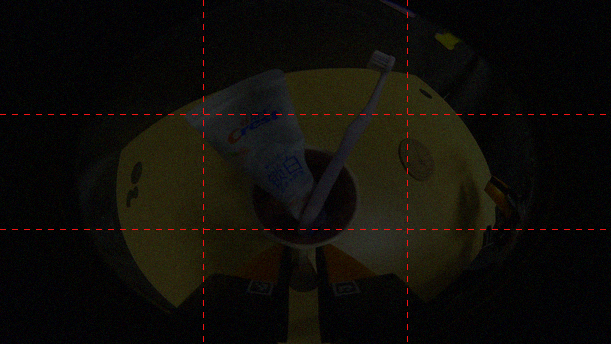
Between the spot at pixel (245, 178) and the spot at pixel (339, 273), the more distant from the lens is the spot at pixel (245, 178).
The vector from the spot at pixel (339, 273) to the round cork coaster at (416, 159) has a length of 26.9 cm.
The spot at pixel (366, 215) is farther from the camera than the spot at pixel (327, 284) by 13.1 cm.
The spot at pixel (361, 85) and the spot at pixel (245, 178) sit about 34.4 cm from each other.
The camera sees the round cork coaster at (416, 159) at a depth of 23.4 cm.
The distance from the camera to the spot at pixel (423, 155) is 23.9 cm.
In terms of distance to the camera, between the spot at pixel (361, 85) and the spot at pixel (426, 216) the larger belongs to the spot at pixel (361, 85).
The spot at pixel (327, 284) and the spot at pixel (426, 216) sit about 24.4 cm from each other.
